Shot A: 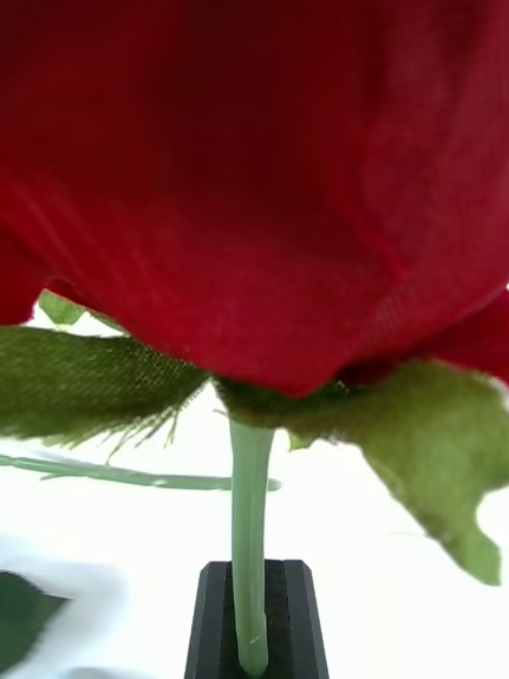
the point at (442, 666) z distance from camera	10.4 in.
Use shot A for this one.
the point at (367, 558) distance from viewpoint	9.6 in.
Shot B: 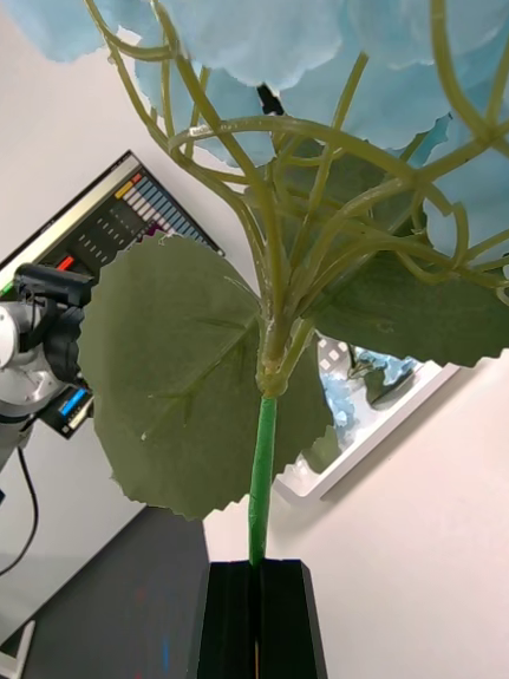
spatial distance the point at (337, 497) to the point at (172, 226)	64.9 in.
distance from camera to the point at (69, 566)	107.2 in.
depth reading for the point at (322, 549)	25.2 in.
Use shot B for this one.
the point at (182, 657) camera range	68.4 in.
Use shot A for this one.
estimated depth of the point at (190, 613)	9.8 in.
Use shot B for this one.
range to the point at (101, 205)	76.1 in.
